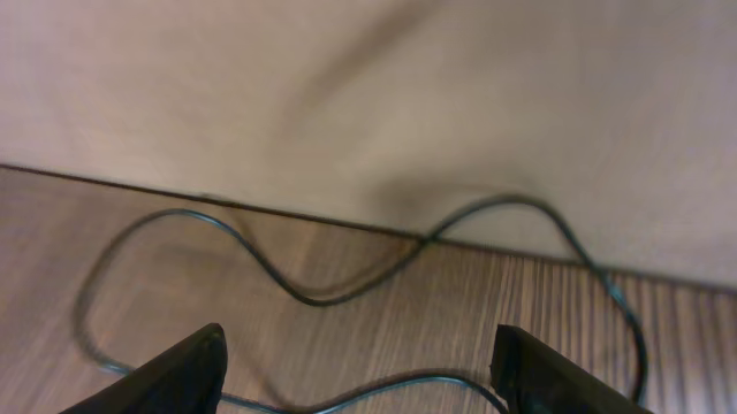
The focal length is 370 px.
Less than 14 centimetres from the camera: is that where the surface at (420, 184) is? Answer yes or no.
no
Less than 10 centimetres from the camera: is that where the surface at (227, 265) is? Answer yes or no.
no
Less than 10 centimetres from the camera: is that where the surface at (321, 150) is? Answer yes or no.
no
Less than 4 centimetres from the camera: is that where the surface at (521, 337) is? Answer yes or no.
no
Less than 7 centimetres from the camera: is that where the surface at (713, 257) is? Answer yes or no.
no
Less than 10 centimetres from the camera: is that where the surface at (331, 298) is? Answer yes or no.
no
